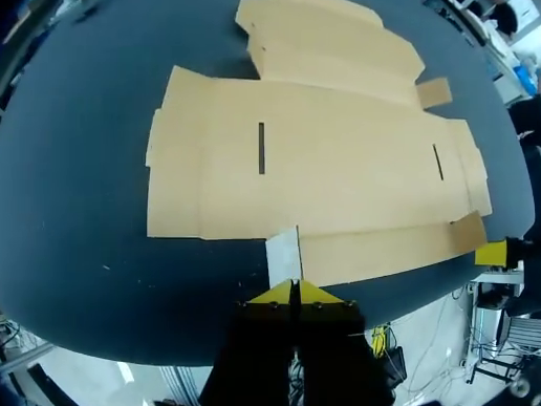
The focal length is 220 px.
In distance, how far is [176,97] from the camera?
0.145 m

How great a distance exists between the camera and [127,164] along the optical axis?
0.497ft

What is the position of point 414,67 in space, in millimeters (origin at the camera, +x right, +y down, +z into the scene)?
(195, -193, 216)

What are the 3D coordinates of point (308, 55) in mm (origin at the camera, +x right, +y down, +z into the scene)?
(36, -156, 192)

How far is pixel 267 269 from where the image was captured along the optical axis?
0.150m

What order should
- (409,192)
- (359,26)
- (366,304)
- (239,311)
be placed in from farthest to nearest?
1. (359,26)
2. (409,192)
3. (366,304)
4. (239,311)

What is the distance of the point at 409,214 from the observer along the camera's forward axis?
0.173 m

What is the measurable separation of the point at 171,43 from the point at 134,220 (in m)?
0.190

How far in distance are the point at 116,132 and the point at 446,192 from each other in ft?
1.095

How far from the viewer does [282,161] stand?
167 mm

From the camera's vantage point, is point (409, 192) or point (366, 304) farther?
point (409, 192)

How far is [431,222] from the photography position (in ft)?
0.573

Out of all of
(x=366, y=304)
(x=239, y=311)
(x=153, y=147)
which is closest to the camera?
(x=239, y=311)

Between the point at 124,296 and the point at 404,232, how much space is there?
24.0cm

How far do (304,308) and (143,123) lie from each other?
0.184m

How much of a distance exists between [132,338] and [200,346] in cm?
6.0

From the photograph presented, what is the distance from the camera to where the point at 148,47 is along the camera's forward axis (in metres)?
0.175

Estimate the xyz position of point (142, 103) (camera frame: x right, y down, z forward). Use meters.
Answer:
(-0.120, -0.089, 0.162)

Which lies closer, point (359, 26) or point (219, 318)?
point (219, 318)

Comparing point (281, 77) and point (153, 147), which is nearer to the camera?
point (153, 147)

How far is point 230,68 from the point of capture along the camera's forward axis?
0.179m

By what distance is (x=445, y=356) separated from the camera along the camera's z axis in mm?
859

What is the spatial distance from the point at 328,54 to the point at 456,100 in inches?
9.22
